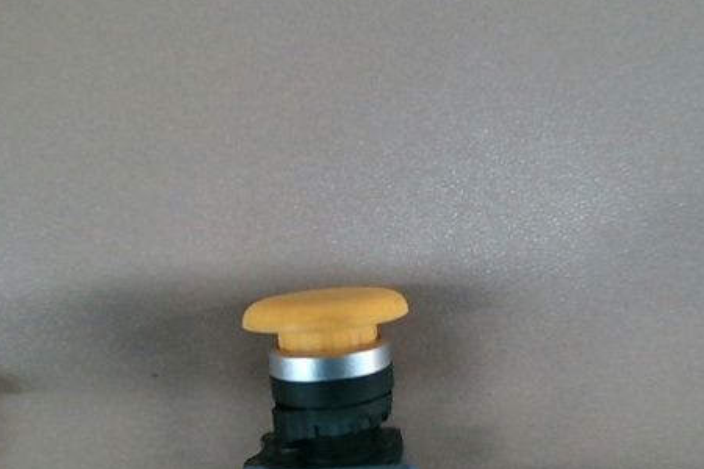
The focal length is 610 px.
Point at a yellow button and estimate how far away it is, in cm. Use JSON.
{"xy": [321, 321], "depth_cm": 14.4}
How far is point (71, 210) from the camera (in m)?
0.165
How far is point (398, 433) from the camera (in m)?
0.164
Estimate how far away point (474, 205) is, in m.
0.166
